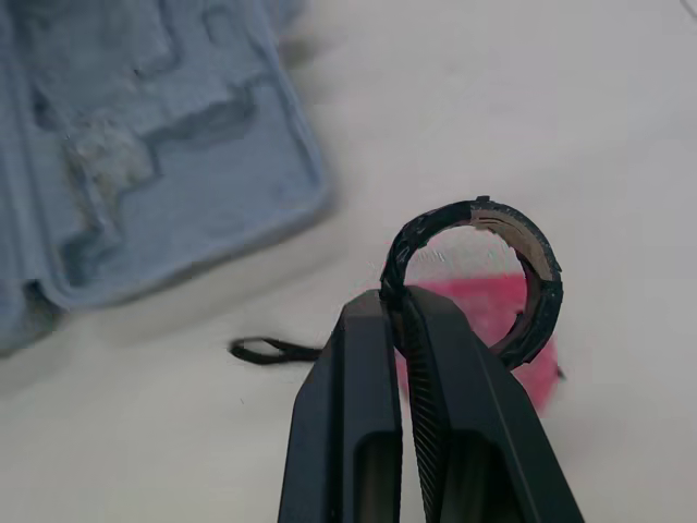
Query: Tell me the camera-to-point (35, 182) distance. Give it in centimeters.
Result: About 19.4 cm
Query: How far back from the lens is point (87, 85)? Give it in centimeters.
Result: About 21.8 cm
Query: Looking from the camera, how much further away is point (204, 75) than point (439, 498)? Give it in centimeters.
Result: About 14.8 cm
